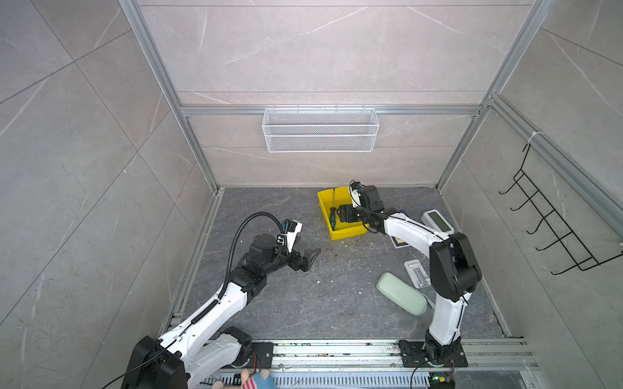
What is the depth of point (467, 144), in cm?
105.4
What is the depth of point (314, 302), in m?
0.860
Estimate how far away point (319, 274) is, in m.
0.928
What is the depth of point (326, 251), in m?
0.993
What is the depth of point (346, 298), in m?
0.871
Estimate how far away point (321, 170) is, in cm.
118.9
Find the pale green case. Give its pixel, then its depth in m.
(415, 302), 0.831 m
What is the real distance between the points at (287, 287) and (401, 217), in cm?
49.9
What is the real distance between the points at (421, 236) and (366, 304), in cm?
40.3
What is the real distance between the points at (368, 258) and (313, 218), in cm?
30.7
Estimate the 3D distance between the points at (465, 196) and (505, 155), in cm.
26.9
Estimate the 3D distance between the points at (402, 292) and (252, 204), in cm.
76.8
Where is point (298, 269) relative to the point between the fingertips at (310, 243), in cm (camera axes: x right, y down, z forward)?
-3.1, 6.4, -7.9
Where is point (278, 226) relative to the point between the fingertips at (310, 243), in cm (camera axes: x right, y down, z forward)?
-8.1, -6.8, -13.5
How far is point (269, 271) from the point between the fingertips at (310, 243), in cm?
17.8
